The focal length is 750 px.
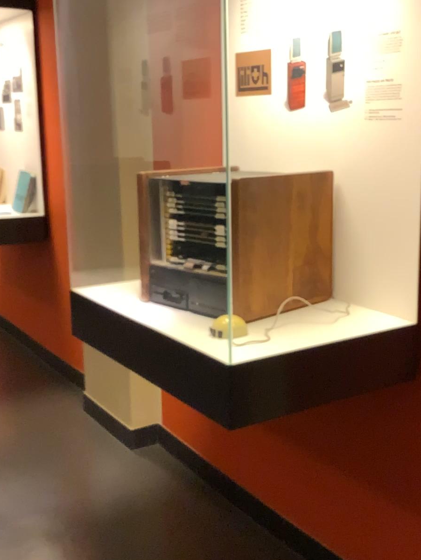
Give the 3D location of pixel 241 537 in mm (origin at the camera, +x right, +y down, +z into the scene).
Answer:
(108, 893, 2609)

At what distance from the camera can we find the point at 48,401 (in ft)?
12.8

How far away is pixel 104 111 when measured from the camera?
3098 mm

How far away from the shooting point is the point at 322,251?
205cm

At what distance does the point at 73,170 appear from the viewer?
340 centimetres

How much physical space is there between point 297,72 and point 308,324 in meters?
0.79

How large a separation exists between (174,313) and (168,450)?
1414mm

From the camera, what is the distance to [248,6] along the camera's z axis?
2.37 meters

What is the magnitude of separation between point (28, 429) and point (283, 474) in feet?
4.88

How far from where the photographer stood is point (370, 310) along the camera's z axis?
2001 mm

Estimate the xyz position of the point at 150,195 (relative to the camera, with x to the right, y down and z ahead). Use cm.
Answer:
(-17, -24, 213)

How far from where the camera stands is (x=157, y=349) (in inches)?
75.1

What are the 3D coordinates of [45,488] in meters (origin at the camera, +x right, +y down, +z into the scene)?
(-0.64, 0.82, 2.98)

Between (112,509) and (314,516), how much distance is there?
80 centimetres

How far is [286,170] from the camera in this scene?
2270 mm

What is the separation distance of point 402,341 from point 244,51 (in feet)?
3.63

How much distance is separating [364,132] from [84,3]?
172 centimetres

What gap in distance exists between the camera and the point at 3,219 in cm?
417
